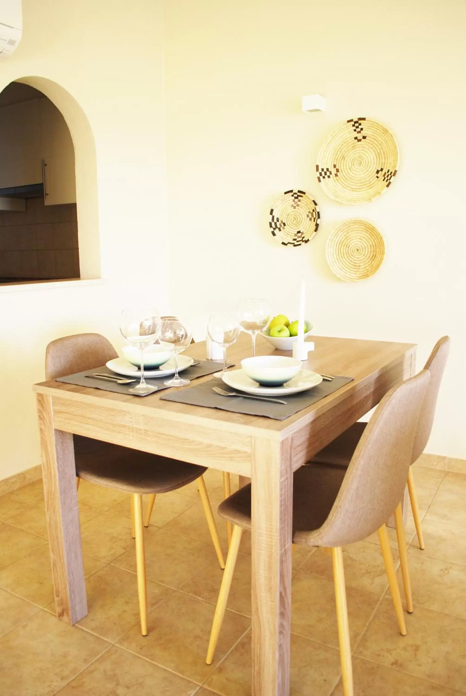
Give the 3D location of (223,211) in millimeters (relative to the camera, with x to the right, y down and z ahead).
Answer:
(-56, -829, 3379)

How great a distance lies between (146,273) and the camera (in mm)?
3457

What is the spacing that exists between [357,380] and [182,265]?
2.18 m

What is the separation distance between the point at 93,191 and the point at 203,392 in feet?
6.47

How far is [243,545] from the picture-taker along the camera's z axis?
7.23 ft

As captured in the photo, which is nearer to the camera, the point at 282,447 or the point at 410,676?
the point at 282,447

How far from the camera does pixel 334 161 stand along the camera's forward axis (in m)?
2.92

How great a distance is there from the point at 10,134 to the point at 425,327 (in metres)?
3.39

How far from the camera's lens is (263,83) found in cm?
312

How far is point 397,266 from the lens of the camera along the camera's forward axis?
2.87 metres

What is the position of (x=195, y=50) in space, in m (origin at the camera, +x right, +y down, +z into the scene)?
(-0.22, -1.77, 3.32)

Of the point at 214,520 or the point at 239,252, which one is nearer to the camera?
the point at 214,520

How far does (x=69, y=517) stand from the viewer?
1699 millimetres

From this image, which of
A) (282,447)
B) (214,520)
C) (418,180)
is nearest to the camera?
(282,447)

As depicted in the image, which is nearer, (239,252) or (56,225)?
(239,252)

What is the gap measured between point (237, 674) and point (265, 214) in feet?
7.85

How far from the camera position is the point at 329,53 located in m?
2.89

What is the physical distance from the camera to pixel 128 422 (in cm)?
147

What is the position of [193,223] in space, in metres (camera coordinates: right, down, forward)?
(-0.25, -0.79, 3.51)

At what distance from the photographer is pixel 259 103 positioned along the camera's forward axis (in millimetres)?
3146

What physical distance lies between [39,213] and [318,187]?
2.63 meters

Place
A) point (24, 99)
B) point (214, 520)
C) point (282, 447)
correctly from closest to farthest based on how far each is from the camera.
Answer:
point (282, 447), point (214, 520), point (24, 99)

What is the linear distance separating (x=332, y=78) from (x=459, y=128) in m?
0.72
